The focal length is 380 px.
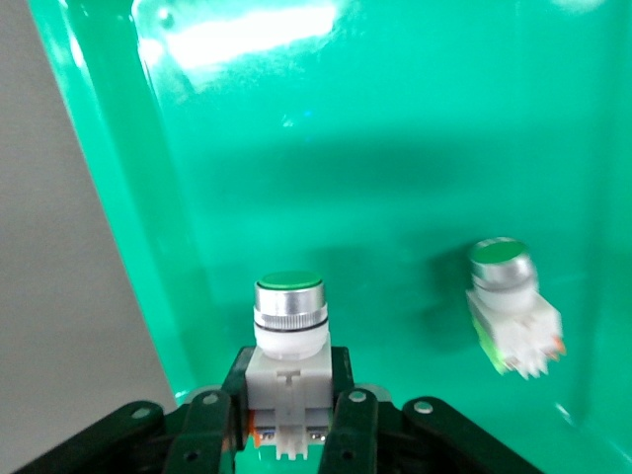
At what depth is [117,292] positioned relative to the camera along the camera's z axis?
218mm

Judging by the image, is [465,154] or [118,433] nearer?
[118,433]

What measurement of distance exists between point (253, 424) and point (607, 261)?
199 mm

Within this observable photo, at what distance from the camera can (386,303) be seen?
0.218 meters

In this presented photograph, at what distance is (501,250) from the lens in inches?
7.41

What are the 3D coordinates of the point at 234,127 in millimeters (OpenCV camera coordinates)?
(-41, -55, 185)

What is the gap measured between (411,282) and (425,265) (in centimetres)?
1.3

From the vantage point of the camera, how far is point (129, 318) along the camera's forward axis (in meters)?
0.224

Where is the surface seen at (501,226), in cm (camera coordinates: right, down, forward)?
(9.7, -0.8, 20.2)

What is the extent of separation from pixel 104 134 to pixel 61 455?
12.2 cm

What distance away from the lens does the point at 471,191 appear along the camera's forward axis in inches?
7.70

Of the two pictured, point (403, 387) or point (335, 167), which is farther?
point (403, 387)

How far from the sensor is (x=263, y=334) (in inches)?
5.54

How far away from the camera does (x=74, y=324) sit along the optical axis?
0.225 m

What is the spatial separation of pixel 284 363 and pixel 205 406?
3.2 centimetres

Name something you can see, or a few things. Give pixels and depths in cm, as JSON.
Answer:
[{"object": "green button", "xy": [290, 316], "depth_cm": 13.7}]

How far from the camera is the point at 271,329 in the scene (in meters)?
0.139

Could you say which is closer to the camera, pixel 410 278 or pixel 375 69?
pixel 375 69
